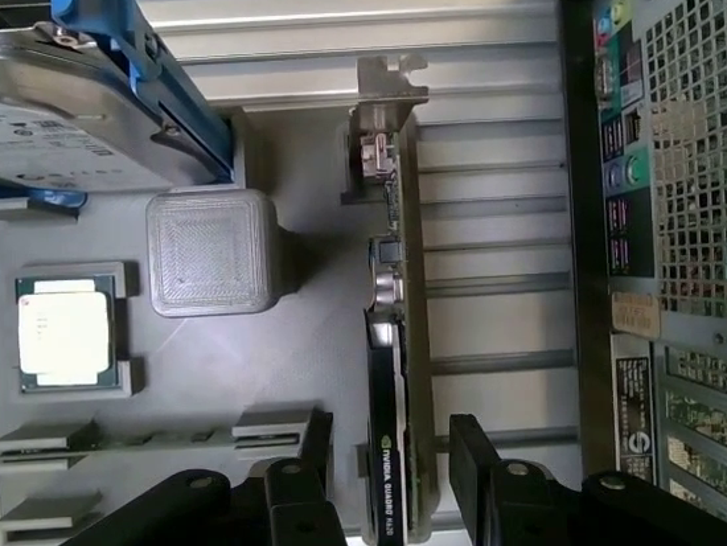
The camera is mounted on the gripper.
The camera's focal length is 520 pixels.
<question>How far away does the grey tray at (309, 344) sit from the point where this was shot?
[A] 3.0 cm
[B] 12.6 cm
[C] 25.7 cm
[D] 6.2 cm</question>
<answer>C</answer>
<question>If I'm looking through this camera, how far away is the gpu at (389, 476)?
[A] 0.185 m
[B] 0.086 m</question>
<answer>A</answer>
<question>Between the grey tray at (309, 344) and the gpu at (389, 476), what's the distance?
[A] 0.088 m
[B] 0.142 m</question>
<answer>A</answer>
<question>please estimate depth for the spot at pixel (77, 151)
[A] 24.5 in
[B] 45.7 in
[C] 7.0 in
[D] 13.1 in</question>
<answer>C</answer>
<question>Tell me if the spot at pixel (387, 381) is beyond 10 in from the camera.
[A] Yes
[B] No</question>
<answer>B</answer>
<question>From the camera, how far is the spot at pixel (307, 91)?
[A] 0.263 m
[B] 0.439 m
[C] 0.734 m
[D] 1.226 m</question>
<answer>A</answer>
